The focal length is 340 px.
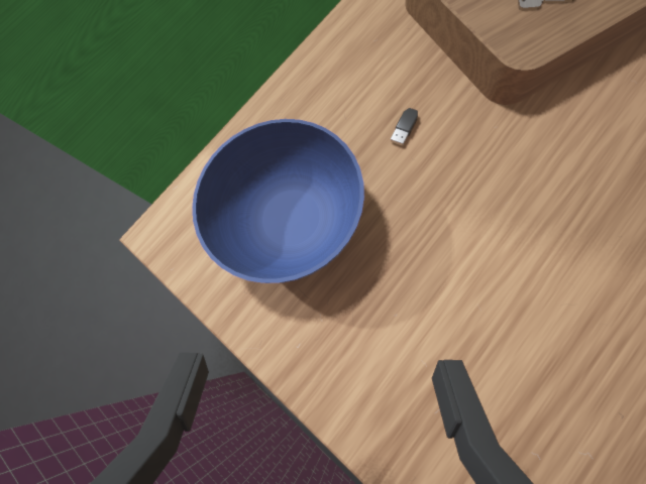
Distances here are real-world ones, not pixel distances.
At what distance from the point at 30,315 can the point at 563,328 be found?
1608mm

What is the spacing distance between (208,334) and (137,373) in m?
0.268

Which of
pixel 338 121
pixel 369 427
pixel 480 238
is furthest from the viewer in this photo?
pixel 338 121

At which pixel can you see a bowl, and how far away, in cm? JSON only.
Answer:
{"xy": [278, 201], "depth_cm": 31.0}

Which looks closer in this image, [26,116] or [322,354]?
[322,354]

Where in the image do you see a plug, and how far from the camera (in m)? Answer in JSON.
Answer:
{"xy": [405, 126], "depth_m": 0.305}

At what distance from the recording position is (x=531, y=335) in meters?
0.252

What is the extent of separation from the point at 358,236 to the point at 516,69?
182 mm

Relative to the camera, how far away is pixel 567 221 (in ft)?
0.887

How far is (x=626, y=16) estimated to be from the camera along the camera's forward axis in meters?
0.266

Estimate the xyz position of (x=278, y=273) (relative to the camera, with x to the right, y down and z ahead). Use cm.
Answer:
(-3.6, 2.5, 26.8)

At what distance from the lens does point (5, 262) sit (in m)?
1.320

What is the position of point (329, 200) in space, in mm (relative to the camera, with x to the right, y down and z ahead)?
(6, -37, 299)

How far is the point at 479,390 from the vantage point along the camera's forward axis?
247 millimetres

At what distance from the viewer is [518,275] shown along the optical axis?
0.868 ft

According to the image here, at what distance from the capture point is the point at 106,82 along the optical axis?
575mm

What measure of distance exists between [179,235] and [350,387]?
206 millimetres

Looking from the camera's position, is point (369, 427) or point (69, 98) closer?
point (369, 427)

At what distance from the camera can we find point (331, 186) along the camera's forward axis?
11.66 inches
